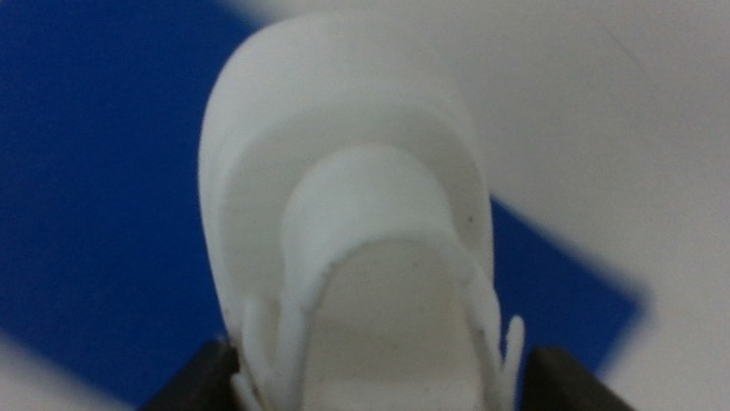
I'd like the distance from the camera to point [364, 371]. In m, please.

around 0.12 meters

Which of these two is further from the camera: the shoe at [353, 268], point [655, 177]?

point [655, 177]

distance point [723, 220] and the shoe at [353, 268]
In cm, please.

around 14 centimeters

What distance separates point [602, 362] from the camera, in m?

around 0.21 meters

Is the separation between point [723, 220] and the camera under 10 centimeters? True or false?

false

